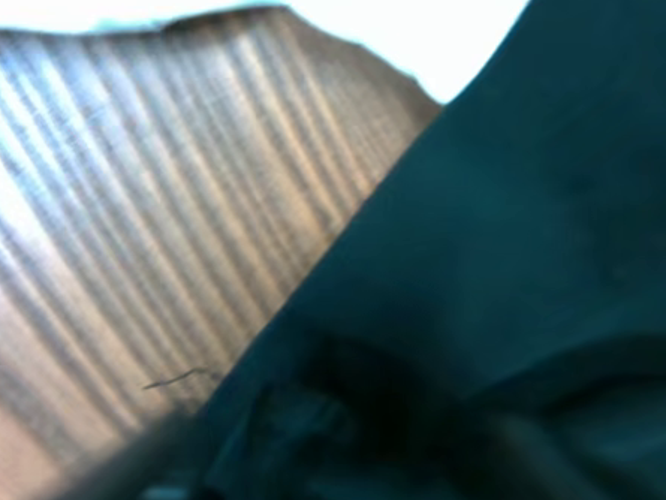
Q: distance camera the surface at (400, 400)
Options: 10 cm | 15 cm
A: 15 cm
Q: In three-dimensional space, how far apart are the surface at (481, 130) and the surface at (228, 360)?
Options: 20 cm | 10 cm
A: 10 cm
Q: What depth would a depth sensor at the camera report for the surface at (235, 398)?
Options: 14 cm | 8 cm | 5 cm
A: 14 cm
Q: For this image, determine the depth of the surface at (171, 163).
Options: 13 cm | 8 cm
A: 13 cm
